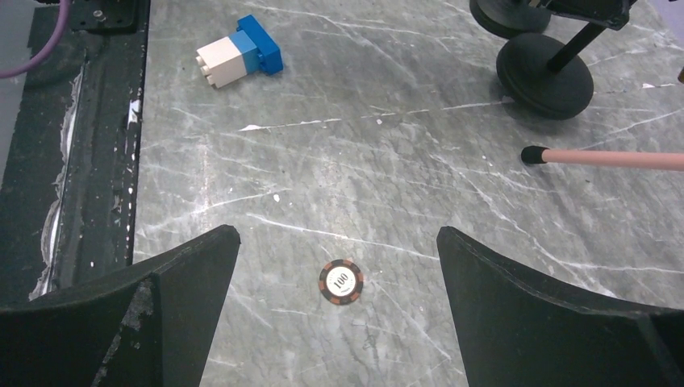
The straight-line distance between the gripper tips and the blue-and-white block is 30.4 centimeters.
From the fingertips, the nearer of the poker chip and the stand at (504, 16) is the poker chip.
